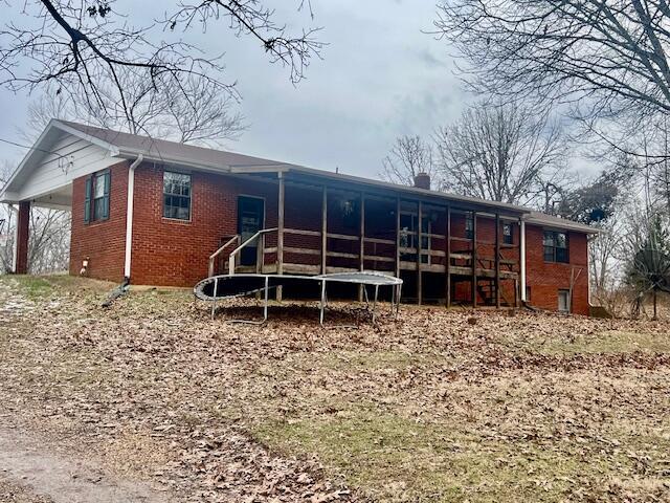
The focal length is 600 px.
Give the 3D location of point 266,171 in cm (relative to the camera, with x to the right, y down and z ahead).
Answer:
(-163, -191, 1424)

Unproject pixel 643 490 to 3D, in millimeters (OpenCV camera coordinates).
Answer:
(2464, 1912, 4777)

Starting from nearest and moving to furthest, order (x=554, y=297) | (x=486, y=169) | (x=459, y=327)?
(x=459, y=327)
(x=554, y=297)
(x=486, y=169)

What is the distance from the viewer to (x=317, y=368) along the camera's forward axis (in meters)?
8.88

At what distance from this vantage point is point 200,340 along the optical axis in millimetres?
10406

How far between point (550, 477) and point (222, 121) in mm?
31441

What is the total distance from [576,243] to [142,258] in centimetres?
1899

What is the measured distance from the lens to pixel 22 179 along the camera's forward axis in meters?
21.1

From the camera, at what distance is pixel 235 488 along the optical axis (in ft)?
16.4

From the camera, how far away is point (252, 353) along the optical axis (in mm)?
9609

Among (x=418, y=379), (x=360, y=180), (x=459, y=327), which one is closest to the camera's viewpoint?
(x=418, y=379)

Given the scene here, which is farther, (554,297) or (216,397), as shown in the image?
(554,297)

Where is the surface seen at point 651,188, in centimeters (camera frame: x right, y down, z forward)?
(1127, -225, 2127)

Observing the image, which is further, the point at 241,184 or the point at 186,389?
the point at 241,184

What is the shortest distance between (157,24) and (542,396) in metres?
6.22

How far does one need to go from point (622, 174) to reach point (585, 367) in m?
5.61

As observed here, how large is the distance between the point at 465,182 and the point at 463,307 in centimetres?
1936

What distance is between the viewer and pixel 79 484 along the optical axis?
15.9ft

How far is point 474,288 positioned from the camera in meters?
18.5

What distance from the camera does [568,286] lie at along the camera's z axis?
84.2 feet

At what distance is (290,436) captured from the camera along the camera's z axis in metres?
6.13

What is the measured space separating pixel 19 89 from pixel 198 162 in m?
11.2

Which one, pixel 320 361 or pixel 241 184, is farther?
pixel 241 184
